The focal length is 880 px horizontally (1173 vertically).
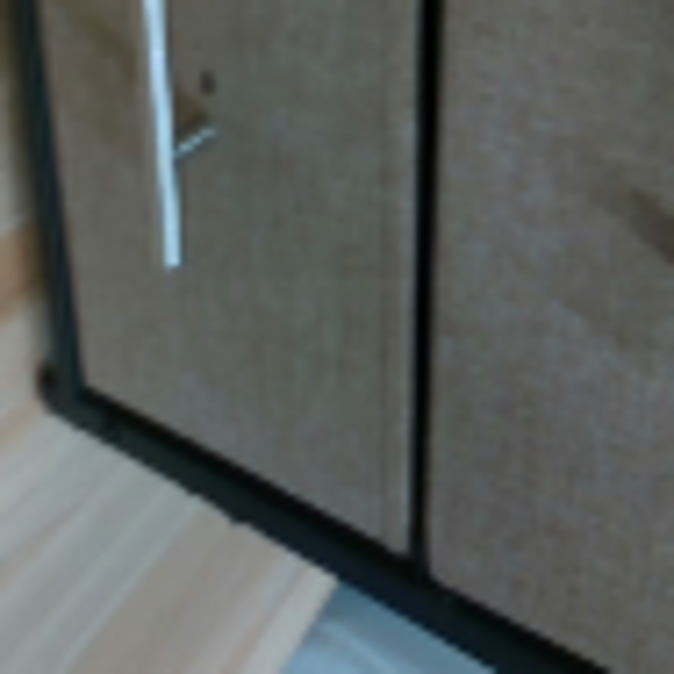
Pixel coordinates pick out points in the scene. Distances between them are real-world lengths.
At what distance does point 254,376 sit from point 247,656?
0.374 m

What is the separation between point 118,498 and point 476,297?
12.39 inches

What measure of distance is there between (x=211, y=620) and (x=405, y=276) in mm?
394

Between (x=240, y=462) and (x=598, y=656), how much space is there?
17.1cm

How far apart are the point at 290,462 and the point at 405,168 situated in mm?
128

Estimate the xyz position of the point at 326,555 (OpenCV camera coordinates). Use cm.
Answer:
(-0.5, 7.5, 40.6)

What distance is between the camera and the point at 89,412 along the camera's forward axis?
1.538ft

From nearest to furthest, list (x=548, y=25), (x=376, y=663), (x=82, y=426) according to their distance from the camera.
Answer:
1. (x=548, y=25)
2. (x=82, y=426)
3. (x=376, y=663)

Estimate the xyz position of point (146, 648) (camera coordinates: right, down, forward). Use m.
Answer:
(-0.131, 0.161, 0.613)

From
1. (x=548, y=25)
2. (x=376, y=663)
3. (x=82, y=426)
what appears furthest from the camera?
(x=376, y=663)

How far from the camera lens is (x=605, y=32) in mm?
279

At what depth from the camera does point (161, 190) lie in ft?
1.273

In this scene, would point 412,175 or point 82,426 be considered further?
point 82,426

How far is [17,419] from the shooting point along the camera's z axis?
1.587ft

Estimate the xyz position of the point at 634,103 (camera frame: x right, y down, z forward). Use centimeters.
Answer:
(9.3, -5.4, 28.1)

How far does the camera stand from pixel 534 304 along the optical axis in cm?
31.9

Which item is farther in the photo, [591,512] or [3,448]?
[3,448]

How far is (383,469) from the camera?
0.379m

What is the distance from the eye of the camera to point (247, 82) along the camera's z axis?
35.9 centimetres

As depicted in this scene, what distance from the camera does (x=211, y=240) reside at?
394mm

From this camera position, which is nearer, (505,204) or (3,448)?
(505,204)

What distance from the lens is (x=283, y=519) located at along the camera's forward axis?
41.3cm

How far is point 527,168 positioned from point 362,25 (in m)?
0.072
